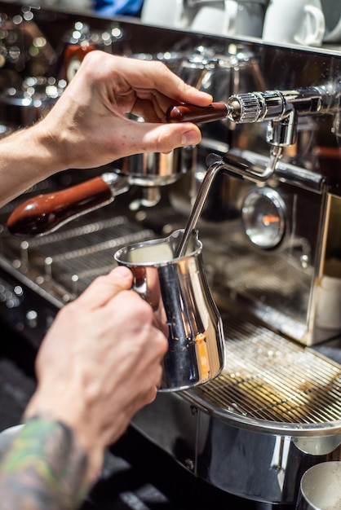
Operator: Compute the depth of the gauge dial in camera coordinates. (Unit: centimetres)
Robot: around 101.6 cm
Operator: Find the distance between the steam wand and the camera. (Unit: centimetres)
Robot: around 79.9 cm
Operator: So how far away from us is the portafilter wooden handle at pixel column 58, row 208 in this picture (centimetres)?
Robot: around 92.3 cm
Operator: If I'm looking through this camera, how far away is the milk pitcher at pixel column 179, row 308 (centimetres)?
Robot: around 75.9 cm
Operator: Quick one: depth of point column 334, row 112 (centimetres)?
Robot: around 89.8 cm
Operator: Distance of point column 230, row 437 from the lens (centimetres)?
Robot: around 85.9 cm
